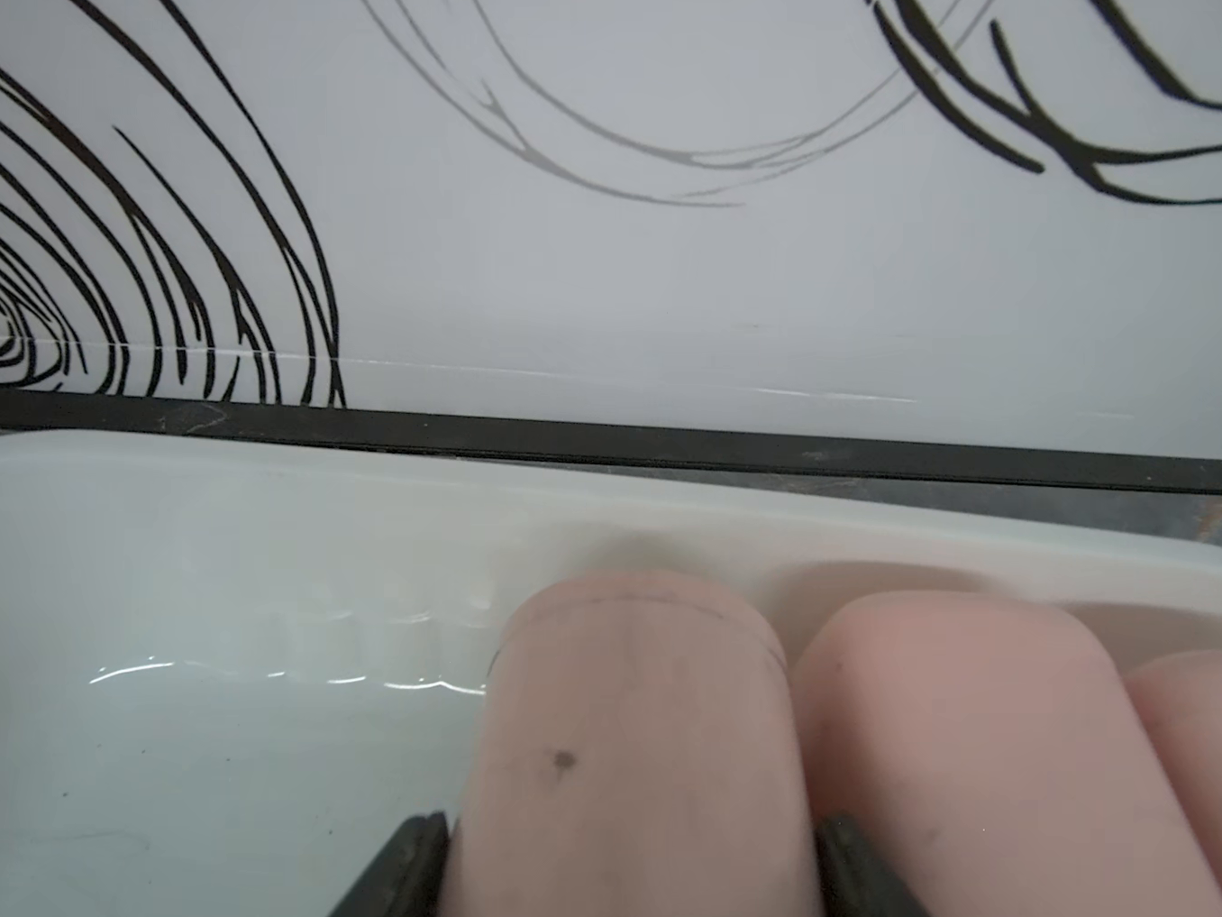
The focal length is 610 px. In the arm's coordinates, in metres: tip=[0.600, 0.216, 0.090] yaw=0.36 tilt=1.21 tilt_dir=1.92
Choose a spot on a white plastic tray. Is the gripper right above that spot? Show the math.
White plastic tray: pixel (59, 515)
Spot straight below the gripper: (629, 846)
Gap right in the picture ~ -0.129 m
Gap up in the picture ~ 0.060 m
Picture right, in the arm's axes = (cos(yaw), sin(yaw)) = (cos(0.36), sin(0.36)) = (0.936, 0.352)
Picture up, in the arm's axes = (-sin(yaw), cos(yaw)) = (-0.352, 0.936)
Move = gap right * picture right + gap up * picture up = -0.129 * (0.936, 0.352) + 0.060 * (-0.352, 0.936) = (-0.142, 0.011) m
New position = tip + move = (0.600, 0.216) + (-0.142, 0.011) = (0.458, 0.227) m
Distance to move = sqrt((-0.142)**2 + 0.011**2) = 0.142 m
Lined up (within 0.02 m)? 0.142 >= 0.02, so no
